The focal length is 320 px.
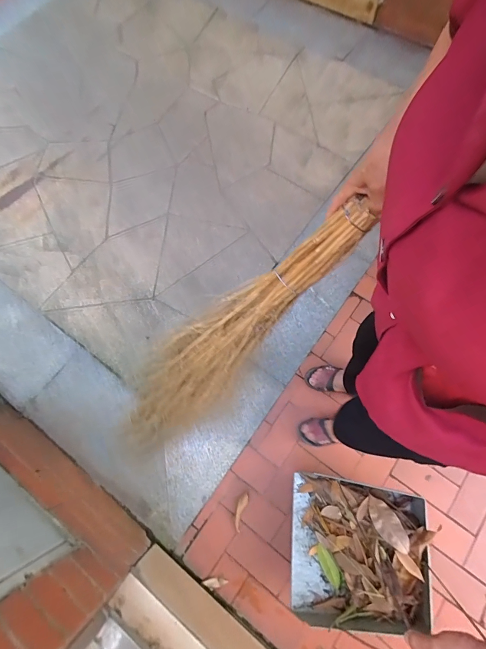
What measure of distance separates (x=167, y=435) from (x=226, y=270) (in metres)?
0.646

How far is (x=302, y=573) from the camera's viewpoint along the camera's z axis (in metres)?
0.853

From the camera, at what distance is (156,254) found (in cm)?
133.7

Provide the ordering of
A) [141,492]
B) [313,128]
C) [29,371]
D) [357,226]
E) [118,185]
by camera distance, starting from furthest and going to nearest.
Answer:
[313,128]
[118,185]
[29,371]
[141,492]
[357,226]

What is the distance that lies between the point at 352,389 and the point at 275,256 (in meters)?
0.588

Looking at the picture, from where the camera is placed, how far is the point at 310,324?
120.2 centimetres

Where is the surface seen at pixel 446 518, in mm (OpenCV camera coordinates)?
(631, 598, 990)

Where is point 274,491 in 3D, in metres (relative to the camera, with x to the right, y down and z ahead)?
(0.099, 0.527, 1.007)

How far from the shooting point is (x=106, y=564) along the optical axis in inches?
29.32

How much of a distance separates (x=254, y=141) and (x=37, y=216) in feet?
3.261

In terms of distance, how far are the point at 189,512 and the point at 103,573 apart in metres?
0.334

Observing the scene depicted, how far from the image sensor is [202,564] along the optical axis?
963 millimetres

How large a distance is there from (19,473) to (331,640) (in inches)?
37.93

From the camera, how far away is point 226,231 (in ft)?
4.356

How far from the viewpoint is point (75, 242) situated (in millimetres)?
1330

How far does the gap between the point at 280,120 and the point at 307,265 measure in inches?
49.08

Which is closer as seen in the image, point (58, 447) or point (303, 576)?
point (303, 576)

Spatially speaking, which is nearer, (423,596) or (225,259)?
(423,596)

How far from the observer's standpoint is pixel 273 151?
4.715ft

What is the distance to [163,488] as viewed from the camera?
3.387 feet

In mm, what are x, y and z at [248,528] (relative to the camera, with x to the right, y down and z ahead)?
(18, 629, 986)

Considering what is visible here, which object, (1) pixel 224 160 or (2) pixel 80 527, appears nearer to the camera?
(2) pixel 80 527

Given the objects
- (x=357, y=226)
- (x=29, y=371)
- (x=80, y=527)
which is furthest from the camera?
(x=29, y=371)
